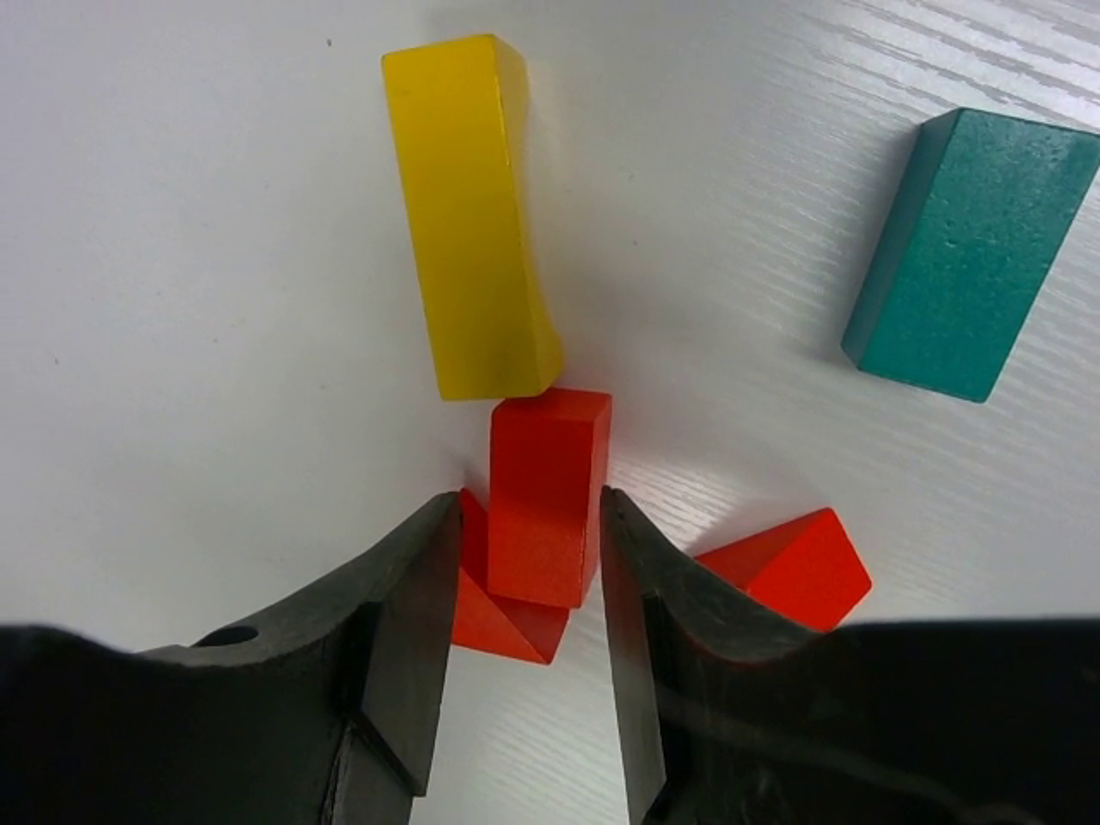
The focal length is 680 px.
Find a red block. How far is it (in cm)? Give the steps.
Pixel: (547, 446)
Edge pixels: (538, 602), (553, 389)
Apparent span = sqrt((553 - 538)**2 + (602 - 389)**2) = 214 px
Physical span ~ 5.2 cm
Distance = focal length * physical span / apparent span = 680 * 5.2 / 214 = 16.5 cm
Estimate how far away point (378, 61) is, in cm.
16.2
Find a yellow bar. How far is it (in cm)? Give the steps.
Pixel: (456, 93)
Edge pixels: (449, 42), (505, 395)
Apparent span = sqrt((505 - 449)**2 + (395 - 42)**2) = 357 px
Physical span ~ 7.3 cm
Distance = focal length * physical span / apparent span = 680 * 7.3 / 357 = 13.9 cm
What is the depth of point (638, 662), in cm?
8.3
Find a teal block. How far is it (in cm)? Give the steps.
Pixel: (994, 184)
Edge pixels: (920, 386), (1020, 119)
Apparent span = sqrt((1020 - 920)**2 + (386 - 119)**2) = 285 px
Physical span ~ 4.9 cm
Distance = focal length * physical span / apparent span = 680 * 4.9 / 285 = 11.7 cm
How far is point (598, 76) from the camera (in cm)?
15.2
